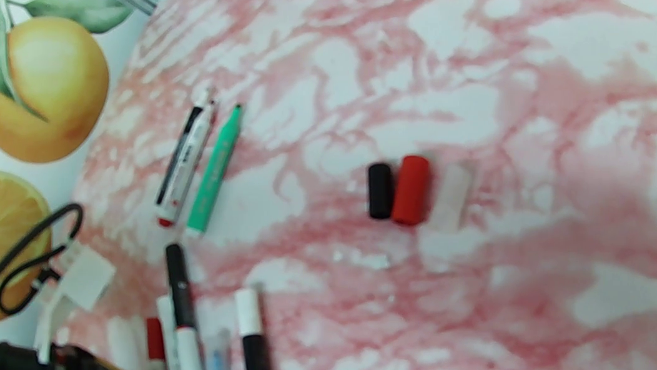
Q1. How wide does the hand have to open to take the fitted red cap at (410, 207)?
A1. The breadth of the fitted red cap at (410, 207) is about 1.8 centimetres.

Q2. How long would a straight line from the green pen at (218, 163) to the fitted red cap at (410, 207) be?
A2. The direct distance between the green pen at (218, 163) and the fitted red cap at (410, 207) works out to 18.2 centimetres.

